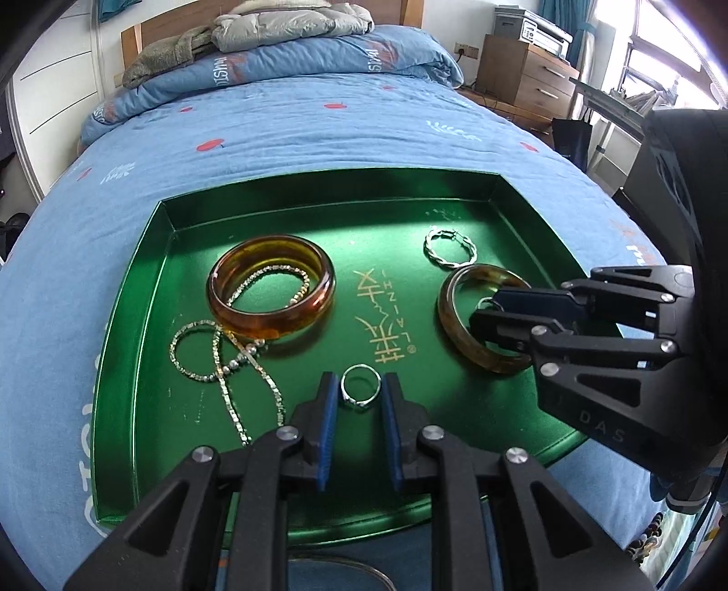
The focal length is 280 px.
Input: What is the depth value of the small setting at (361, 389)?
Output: 13.1 centimeters or so.
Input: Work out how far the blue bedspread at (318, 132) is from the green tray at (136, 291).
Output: It's about 31.3 centimeters.
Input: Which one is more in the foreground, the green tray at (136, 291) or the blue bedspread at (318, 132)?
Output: The green tray is closest.
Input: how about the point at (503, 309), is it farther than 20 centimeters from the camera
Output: no
